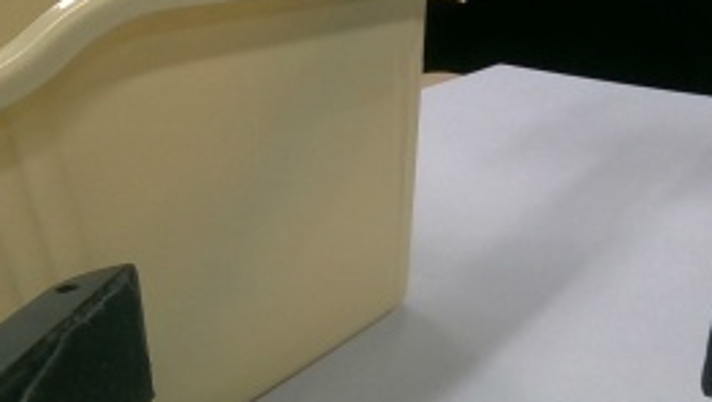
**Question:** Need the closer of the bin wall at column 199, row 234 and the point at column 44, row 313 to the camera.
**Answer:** The point at column 44, row 313.

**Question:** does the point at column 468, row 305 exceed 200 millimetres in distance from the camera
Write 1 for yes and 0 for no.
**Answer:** 1

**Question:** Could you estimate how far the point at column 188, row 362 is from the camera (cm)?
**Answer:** 19.5 centimetres.

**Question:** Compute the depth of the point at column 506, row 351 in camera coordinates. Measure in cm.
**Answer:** 25.3 centimetres.

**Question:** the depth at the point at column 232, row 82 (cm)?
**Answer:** 17.6 centimetres.

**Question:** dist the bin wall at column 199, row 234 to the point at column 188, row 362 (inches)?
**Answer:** 1.8 inches.

